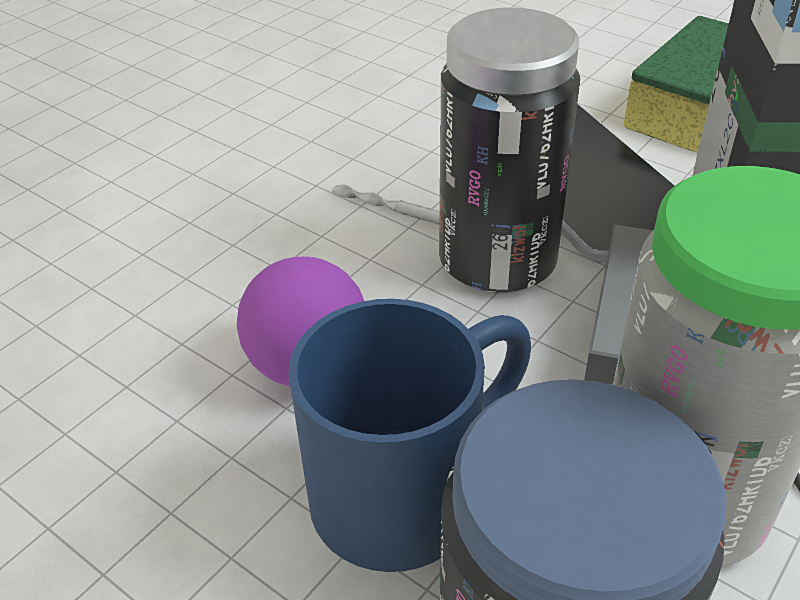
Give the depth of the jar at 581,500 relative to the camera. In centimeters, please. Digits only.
25.1

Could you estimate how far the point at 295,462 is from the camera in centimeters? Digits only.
38.0

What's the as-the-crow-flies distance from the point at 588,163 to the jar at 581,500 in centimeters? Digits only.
31.3

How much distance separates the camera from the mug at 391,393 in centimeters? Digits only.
37.0

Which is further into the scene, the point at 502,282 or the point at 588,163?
point at 588,163

